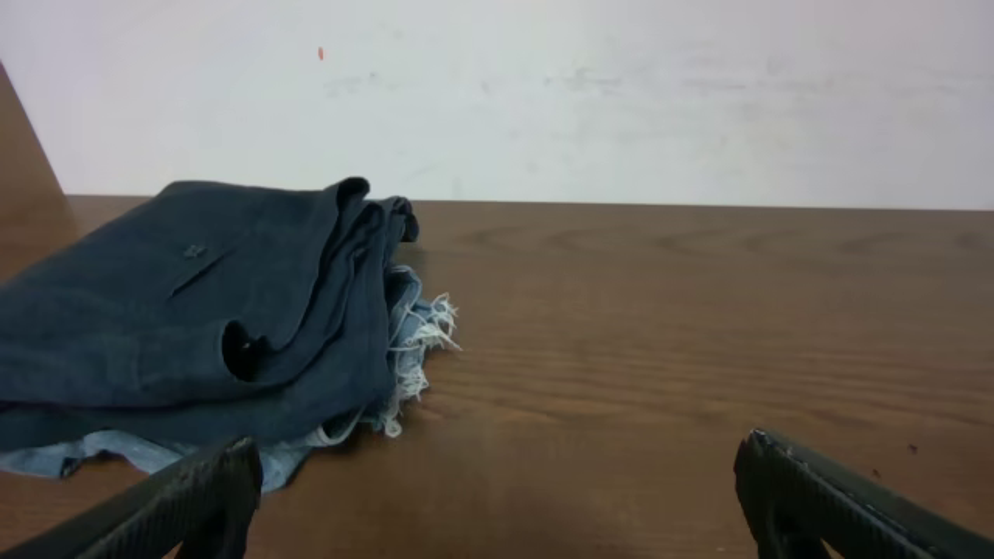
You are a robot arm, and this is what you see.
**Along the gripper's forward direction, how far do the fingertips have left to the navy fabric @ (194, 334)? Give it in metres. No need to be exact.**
about 0.12 m

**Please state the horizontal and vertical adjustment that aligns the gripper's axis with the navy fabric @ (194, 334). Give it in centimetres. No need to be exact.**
left 14 cm, then down 5 cm

